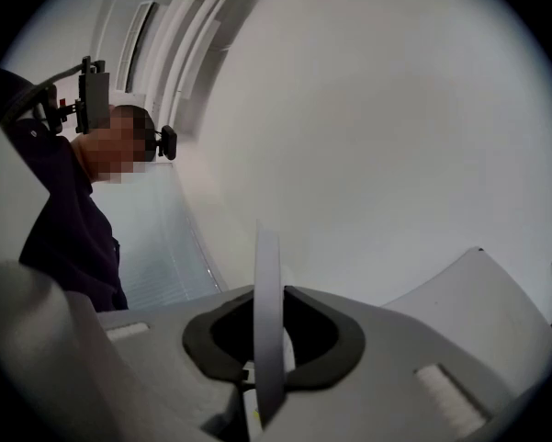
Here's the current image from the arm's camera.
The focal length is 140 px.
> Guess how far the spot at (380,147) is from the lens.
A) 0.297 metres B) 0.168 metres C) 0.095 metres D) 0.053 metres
A
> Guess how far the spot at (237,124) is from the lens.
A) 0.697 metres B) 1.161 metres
A
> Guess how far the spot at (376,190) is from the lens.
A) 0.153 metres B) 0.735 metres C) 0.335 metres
C
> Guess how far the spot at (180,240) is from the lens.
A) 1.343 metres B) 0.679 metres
B
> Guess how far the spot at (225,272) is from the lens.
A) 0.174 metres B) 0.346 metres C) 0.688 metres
C
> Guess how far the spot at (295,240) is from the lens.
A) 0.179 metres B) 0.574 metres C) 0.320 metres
B
